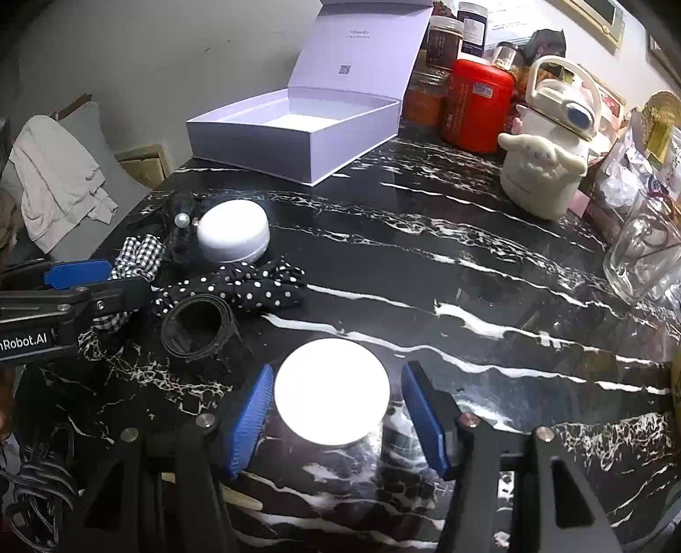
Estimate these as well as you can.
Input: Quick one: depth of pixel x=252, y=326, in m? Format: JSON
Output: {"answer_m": 0.154}
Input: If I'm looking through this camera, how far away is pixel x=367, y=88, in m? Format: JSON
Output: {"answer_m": 0.359}
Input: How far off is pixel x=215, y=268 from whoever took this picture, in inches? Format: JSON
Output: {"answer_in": 7.2}
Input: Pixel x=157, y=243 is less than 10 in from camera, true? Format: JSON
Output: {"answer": true}
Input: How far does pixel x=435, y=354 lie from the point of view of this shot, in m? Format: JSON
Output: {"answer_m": 0.145}
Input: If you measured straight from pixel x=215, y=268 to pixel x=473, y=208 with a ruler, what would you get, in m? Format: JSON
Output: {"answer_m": 0.245}
